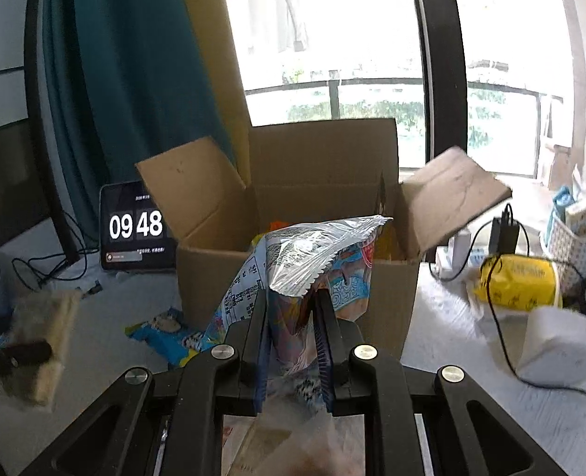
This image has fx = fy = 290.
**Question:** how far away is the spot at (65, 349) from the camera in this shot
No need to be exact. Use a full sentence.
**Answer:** The spot at (65, 349) appears at a camera distance of 32 centimetres.

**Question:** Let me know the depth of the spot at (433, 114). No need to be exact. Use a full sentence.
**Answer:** The depth at the spot at (433, 114) is 42 centimetres.

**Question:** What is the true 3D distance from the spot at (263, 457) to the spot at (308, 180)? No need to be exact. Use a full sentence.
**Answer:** A string stretched from the spot at (263, 457) to the spot at (308, 180) would measure 42 centimetres.

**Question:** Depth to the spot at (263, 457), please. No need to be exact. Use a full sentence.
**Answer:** In camera coordinates, the spot at (263, 457) has a depth of 19 centimetres.

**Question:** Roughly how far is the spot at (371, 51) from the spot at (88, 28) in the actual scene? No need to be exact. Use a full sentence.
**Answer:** The real-world distance between the spot at (371, 51) and the spot at (88, 28) is approximately 166 centimetres.

